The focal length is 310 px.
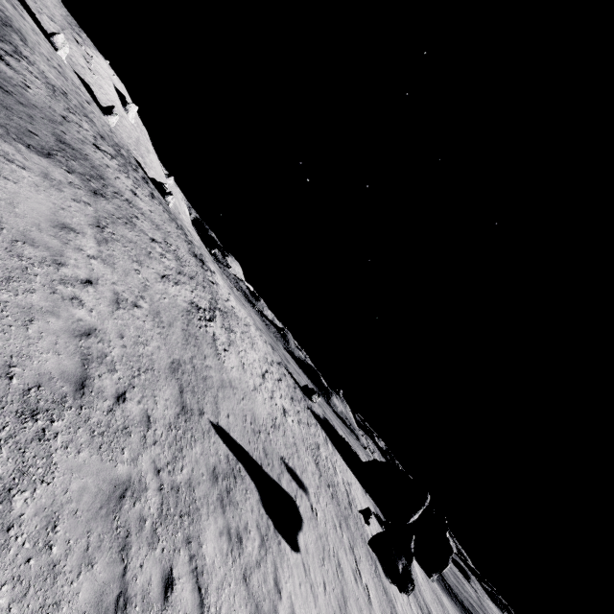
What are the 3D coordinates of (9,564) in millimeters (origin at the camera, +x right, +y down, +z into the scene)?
(-3919, 3389, 4039)

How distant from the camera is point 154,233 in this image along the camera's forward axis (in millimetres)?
18344

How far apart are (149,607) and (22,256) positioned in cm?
799

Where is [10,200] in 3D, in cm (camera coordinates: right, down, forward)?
(-800, -288, 827)

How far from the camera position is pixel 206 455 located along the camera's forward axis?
1017cm

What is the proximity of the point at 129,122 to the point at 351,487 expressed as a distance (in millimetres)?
78725

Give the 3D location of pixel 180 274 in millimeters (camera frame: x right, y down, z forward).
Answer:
(-7468, -1902, 18172)

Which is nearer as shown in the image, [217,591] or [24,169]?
[217,591]

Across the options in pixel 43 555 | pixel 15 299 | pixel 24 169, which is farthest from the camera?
pixel 24 169

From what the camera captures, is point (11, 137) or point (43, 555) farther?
point (11, 137)

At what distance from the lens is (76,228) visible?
10453 millimetres

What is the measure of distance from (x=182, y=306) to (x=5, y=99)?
33.0ft

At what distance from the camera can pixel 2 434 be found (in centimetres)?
487

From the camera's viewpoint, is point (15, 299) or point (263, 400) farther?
point (263, 400)

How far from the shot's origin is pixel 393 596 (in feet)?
75.7

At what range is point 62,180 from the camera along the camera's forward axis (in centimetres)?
1145

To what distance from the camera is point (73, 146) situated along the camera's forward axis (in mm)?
14672

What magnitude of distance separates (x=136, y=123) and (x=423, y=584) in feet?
332

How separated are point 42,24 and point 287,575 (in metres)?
68.0

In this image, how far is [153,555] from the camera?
6113 mm

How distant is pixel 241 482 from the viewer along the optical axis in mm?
11195

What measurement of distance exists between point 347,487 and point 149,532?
2707cm

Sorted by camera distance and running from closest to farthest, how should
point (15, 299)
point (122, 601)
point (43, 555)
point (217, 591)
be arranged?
1. point (43, 555)
2. point (122, 601)
3. point (15, 299)
4. point (217, 591)
